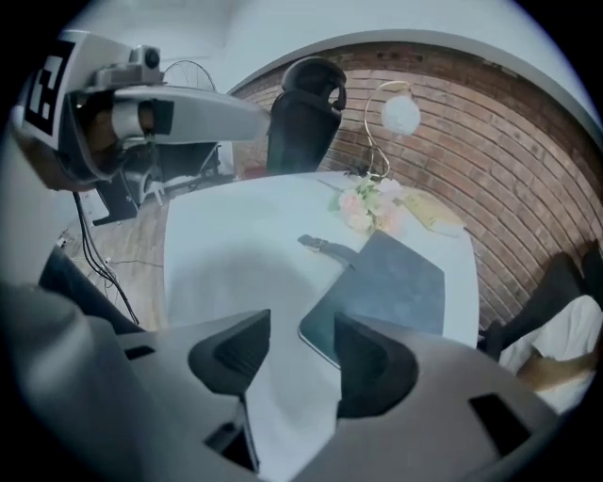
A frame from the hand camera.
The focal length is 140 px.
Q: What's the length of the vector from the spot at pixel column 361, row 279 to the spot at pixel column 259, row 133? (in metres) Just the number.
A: 0.188
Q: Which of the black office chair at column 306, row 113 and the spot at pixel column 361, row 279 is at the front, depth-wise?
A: spot at pixel column 361, row 279
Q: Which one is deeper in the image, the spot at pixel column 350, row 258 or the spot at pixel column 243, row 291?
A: spot at pixel column 350, row 258
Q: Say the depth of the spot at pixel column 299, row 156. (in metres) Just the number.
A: 0.511
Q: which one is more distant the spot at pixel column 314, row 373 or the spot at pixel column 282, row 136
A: spot at pixel column 282, row 136
